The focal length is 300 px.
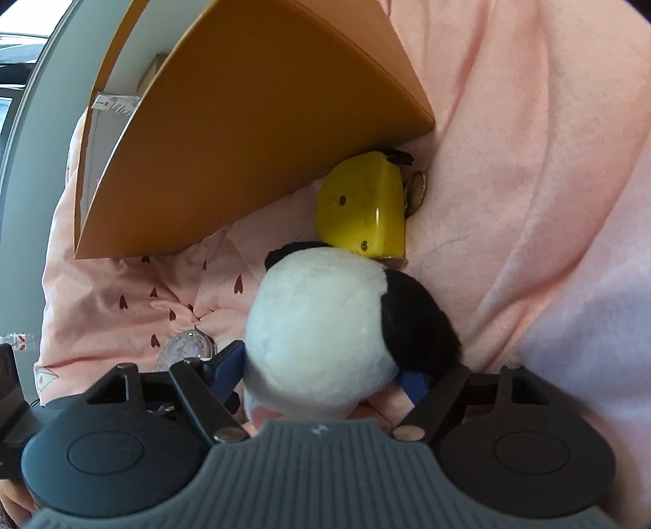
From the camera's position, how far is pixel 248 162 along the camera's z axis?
142mm

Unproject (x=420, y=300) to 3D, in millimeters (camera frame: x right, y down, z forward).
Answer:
(34, 9, 101)

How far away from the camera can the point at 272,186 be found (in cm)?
17.8

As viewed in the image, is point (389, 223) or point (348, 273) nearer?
point (348, 273)

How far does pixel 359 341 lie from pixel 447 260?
54 mm

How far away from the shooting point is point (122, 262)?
0.278 metres

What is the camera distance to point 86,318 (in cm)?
24.8

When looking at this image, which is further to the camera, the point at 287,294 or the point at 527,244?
the point at 287,294

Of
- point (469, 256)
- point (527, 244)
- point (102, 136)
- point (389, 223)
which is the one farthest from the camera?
point (102, 136)

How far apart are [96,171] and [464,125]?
0.343 m

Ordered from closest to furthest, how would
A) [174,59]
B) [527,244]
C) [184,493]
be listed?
[184,493] < [174,59] < [527,244]

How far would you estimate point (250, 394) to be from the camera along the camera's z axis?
0.119 metres

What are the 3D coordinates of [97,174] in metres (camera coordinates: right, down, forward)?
(-0.245, -0.108, 0.254)

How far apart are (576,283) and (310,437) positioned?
9.7 centimetres

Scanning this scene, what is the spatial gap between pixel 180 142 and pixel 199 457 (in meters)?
0.113

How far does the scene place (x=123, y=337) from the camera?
0.267 m

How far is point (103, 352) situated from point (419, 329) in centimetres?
31.3

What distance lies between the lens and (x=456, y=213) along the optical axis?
0.120m

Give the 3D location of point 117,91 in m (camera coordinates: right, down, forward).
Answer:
(-0.254, -0.226, 0.266)

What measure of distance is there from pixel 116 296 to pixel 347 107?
28.8 cm

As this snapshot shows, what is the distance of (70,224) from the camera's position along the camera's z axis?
25.8 cm

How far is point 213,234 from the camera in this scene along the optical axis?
10.09 inches

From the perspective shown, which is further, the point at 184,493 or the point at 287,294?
the point at 287,294
